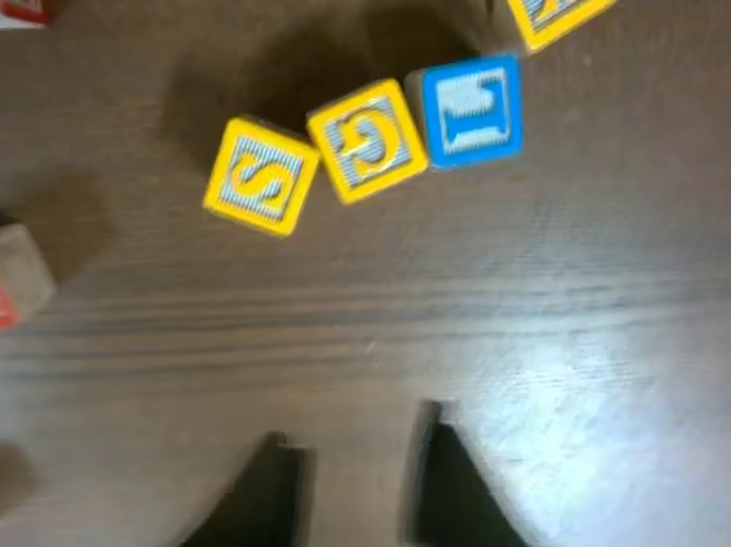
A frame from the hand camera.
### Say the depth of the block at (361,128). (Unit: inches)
6.2 in

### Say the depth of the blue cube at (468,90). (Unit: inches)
6.1 in

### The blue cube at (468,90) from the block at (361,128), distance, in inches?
1.4 in

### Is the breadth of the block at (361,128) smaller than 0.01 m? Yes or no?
No

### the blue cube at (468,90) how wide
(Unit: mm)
31 mm

